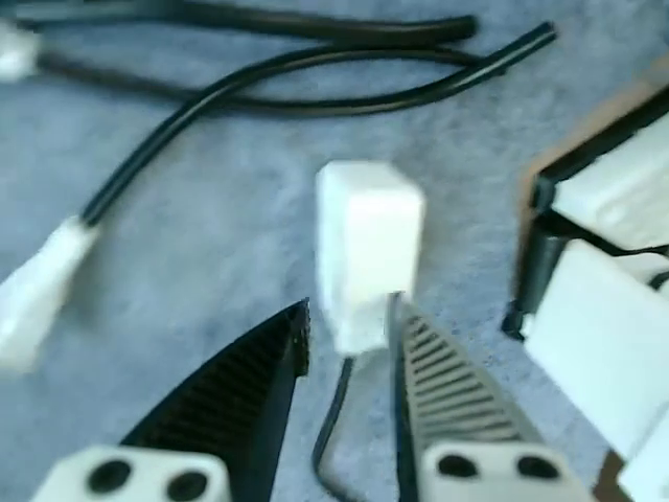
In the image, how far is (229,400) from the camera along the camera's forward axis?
0.314 ft

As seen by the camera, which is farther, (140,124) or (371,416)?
(371,416)

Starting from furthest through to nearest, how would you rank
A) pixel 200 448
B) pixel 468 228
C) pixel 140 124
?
1. pixel 468 228
2. pixel 140 124
3. pixel 200 448

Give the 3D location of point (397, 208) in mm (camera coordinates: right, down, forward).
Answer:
(18, -12, 130)

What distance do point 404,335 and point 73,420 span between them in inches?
4.80

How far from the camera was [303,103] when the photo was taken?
13.5 cm

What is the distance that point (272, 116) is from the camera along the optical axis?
0.444 ft

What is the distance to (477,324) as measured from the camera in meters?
0.19

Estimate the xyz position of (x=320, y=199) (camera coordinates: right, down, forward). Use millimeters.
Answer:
(-4, -17, 149)

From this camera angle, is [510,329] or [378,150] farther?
[510,329]

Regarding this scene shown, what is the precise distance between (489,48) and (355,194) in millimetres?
63

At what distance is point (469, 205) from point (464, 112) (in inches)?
1.28

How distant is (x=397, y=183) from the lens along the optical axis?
13.4 cm

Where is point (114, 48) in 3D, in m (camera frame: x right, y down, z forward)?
(-0.055, -0.052, 0.120)

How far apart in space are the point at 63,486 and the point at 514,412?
77 mm

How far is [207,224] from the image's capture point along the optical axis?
14.3 cm

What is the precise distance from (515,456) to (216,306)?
0.10 m

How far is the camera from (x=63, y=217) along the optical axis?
13.4cm

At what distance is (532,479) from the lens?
7.3 cm

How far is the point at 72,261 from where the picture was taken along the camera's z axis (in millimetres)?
137

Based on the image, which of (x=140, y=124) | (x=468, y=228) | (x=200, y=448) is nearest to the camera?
(x=200, y=448)

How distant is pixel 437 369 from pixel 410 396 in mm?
11
